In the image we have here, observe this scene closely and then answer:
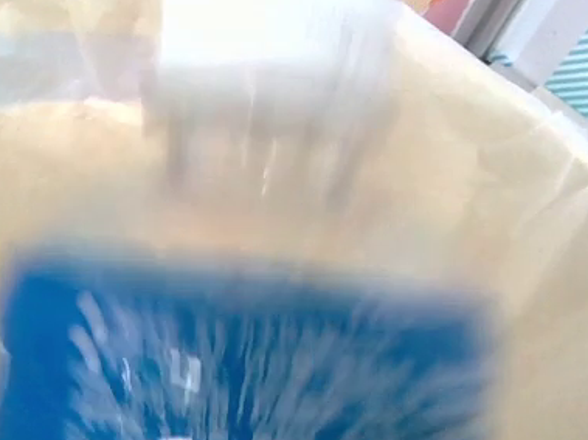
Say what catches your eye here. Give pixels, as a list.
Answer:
- blurred blue-labelled clear plastic bottle (231,422)

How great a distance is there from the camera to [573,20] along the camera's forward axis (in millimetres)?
605

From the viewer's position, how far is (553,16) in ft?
2.020

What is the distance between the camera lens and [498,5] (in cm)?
62.1

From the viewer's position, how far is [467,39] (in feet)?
2.146

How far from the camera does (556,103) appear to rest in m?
0.634
